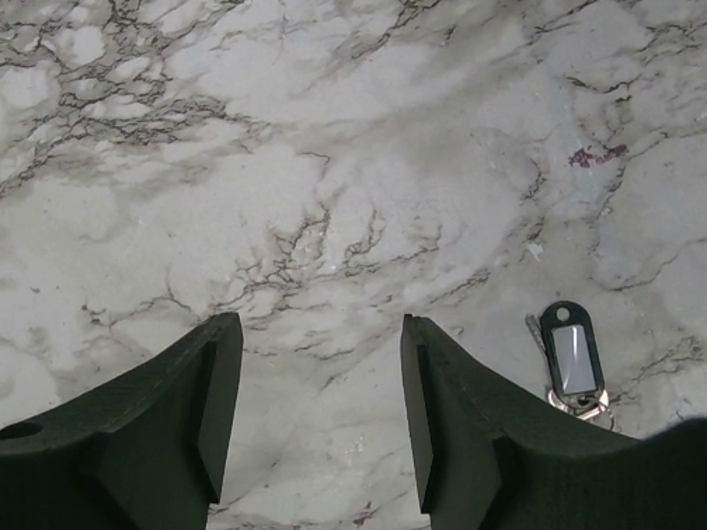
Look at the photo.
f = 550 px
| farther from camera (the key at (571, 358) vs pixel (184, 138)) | Pixel (184, 138). |
